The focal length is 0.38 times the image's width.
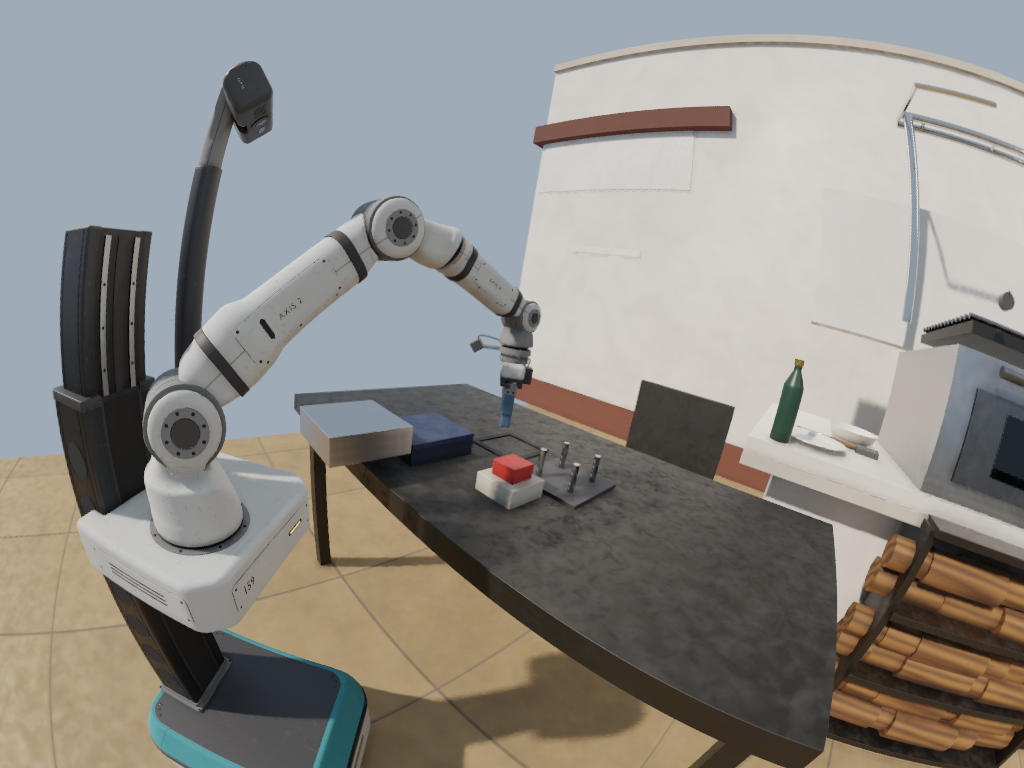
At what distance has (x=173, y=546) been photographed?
33.9 cm

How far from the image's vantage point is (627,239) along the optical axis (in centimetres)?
369.6

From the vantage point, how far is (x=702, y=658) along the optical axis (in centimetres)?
41.4

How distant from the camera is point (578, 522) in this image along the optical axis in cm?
78.3

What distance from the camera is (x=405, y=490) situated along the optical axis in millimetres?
797

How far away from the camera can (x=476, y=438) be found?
3.829 ft

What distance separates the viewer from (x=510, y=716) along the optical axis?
2.889ft

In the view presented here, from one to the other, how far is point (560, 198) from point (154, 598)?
187.28 inches

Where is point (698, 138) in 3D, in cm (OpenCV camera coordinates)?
(186.3, -245.2, 302.3)

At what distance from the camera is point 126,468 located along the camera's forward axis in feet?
1.241

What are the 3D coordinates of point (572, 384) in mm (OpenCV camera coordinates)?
(671, 6, 4265)

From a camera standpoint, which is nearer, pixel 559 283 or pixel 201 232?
pixel 201 232

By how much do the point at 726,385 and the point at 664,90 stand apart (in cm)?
323.0

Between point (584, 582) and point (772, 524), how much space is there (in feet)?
2.067

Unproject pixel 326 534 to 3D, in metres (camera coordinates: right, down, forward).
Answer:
(-0.758, 0.615, 1.380)

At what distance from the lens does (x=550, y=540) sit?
70.3 cm

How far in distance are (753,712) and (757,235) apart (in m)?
3.575

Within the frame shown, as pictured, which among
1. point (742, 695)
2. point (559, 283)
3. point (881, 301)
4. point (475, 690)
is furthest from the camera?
point (559, 283)

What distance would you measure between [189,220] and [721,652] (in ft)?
3.497

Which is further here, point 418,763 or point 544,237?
point 544,237

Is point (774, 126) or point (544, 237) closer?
point (774, 126)

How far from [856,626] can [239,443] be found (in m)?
3.339

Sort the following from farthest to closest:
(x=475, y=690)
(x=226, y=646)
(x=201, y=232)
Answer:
(x=475, y=690), (x=226, y=646), (x=201, y=232)
